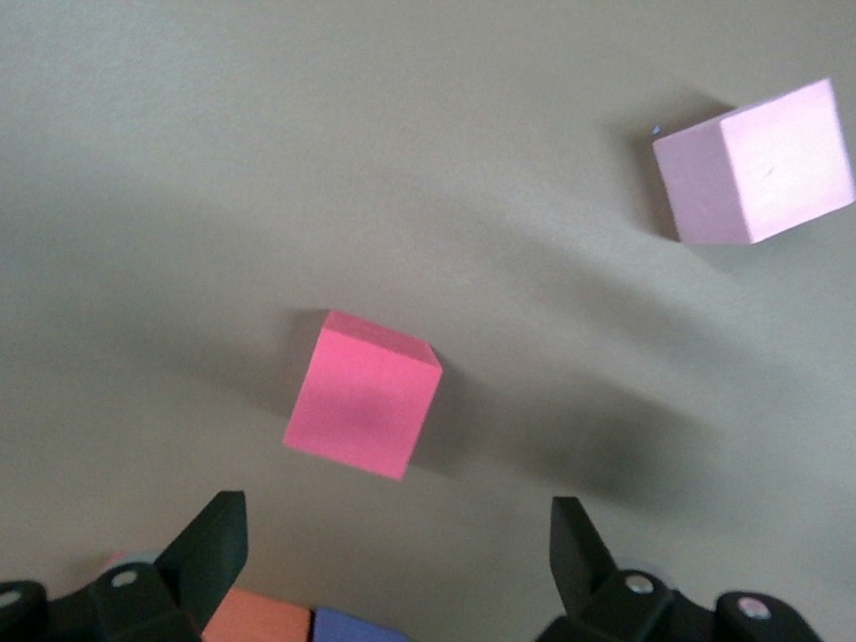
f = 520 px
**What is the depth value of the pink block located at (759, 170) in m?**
around 0.250 meters

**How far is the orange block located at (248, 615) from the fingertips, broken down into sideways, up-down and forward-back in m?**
left by 0.095 meters / down by 0.114 meters / forward by 0.120 meters

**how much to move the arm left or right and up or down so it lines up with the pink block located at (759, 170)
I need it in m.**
right by 0.169 meters / up by 0.130 meters

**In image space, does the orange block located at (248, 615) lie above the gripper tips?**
no

